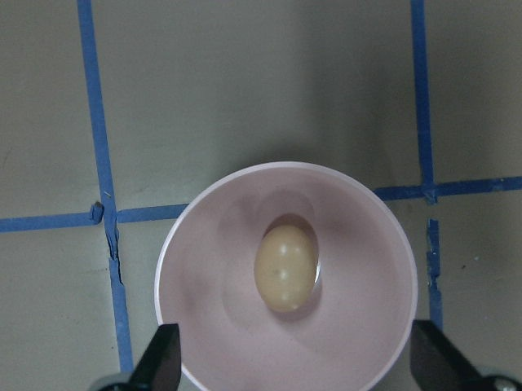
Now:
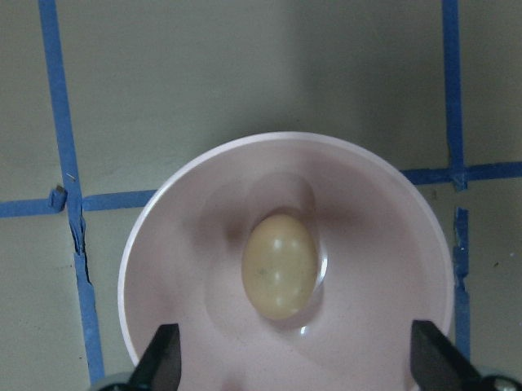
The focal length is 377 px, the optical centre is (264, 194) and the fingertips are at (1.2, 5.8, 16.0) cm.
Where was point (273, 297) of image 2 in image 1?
[279, 293]
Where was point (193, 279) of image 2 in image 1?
[212, 280]
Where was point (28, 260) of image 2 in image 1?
[69, 264]
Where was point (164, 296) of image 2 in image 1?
[187, 295]
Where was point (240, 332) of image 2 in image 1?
[249, 325]
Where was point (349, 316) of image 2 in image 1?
[339, 310]
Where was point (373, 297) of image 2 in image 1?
[359, 294]
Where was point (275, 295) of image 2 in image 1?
[281, 291]
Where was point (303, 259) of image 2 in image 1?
[304, 262]
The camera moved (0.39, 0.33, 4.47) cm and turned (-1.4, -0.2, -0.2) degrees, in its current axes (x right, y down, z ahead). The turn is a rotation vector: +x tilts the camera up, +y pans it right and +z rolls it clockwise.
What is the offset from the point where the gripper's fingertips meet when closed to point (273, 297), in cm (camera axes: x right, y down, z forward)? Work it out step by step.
In image 1: (279, 293)
Lens distortion: small
With the camera's turn undone = (279, 293) rotated by (1.4, 0.2, 0.2) degrees = (280, 283)
Parallax in y = 283 - 297 = -14 px
Pixels from centre = 283 - 194 = 89 px
Depth = (focal length × move down - pixels from centre × move ahead) / parallax = (377 × 0.33 - 89 × 4.47) / (-14) = (124.41 - 397.83) / (-14) = -273.42 / (-14) = 19.5 cm
Right of the camera = (x - centre x) × depth / focal length = (273 - 264) × 19.5 / 377 = 0.5 cm
Down from the camera = (y - centre y) × depth / focal length = (297 - 194) × 19.5 / 377 = 5.3 cm
Offset = (right, down, depth) - fingertips = (0.5, 5.3, 19.5) - (1.2, 5.8, 16.0) = (-0.7, -0.5, 3.5) cm
If I closed now, would that point be between the fingertips? no
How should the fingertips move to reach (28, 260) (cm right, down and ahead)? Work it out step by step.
In image 1: (69, 264)
Lens distortion: small
With the camera's turn undone = (69, 264) rotated by (1.4, 0.2, 0.2) degrees = (71, 254)
Parallax in x = 71 - 28 = 43 px
Pixels from centre = 71 - 264 = -193 px
Depth = (focal length × move right - pixels from centre × move ahead) / parallax = (377 × 0.39 - (-193) × 4.47) / 43 = (147.03 - (-862.71)) / 43 = 1009.74 / 43 = 23.5 cm
Right of the camera = (x - centre x) × depth / focal length = (28 - 264) × 23.5 / 377 = -14.7 cm
Down from the camera = (y - centre y) × depth / focal length = (260 - 194) × 23.5 / 377 = 4.1 cm
Offset = (right, down, depth) - fingertips = (-14.7, 4.1, 23.5) - (1.2, 5.8, 16.0) = (-15.9, -1.7, 7.5) cm
If I closed now, would that point be between the fingertips? no
